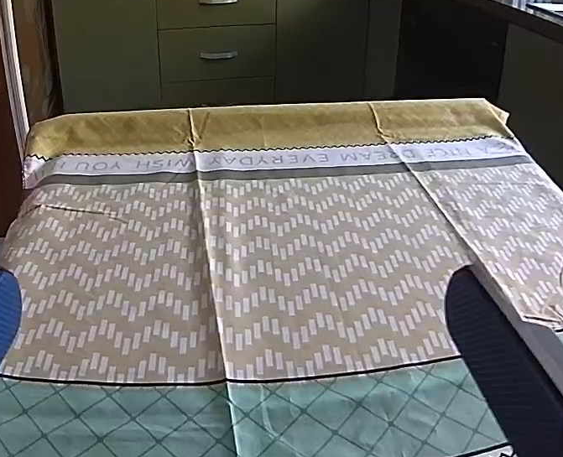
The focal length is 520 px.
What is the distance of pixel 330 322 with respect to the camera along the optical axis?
0.39m

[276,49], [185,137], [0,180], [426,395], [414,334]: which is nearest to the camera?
[426,395]

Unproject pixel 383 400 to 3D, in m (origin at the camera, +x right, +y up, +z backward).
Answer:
(0.070, -0.118, -0.332)

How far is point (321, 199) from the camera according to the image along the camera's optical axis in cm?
53.4

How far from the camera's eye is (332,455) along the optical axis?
0.974 ft

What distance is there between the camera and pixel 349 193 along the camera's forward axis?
0.55 m

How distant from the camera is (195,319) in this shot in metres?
0.39

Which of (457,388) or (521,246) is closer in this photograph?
(457,388)

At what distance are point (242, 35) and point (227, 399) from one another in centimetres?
178.6

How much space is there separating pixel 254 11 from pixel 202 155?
4.760 ft

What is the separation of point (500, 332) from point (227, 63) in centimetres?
198.3

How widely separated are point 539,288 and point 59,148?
555 mm

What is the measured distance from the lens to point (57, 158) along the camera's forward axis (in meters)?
0.58

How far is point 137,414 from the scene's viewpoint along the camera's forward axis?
31.3 cm

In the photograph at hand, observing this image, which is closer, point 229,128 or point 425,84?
point 229,128

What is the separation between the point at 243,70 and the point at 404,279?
1.70 m

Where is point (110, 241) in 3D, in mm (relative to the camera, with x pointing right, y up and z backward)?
(-156, -16, -459)

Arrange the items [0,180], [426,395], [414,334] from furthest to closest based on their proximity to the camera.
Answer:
[0,180] → [414,334] → [426,395]

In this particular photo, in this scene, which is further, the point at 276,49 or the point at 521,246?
the point at 276,49

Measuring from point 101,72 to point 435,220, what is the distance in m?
1.68

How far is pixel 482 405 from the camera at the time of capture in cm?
32.4

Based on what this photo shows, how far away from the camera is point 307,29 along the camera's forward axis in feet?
6.37

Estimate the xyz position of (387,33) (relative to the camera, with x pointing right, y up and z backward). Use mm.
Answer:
(414, 722, -1833)
